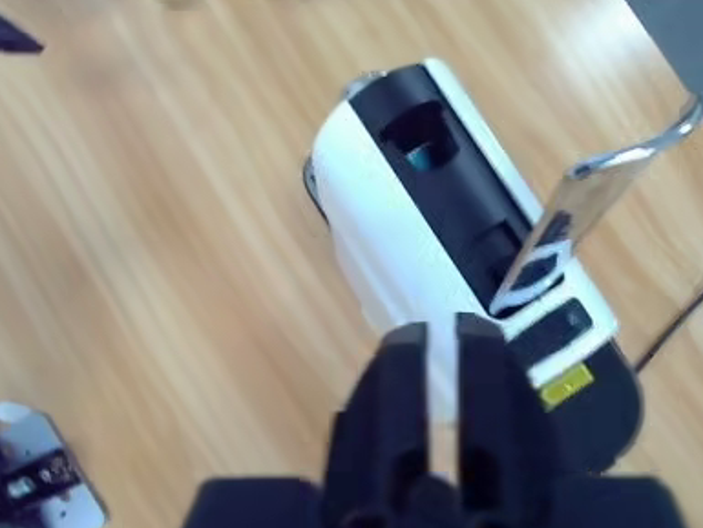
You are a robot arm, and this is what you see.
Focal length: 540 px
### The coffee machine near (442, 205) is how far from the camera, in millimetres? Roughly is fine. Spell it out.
two hundred ninety-seven millimetres

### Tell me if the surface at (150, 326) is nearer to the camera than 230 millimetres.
nope

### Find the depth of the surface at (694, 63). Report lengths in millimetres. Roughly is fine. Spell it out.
one thousand four hundred thirty-nine millimetres

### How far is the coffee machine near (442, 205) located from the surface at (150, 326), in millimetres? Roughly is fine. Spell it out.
three hundred nine millimetres

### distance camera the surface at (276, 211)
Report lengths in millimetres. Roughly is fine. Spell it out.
five hundred twenty-five millimetres

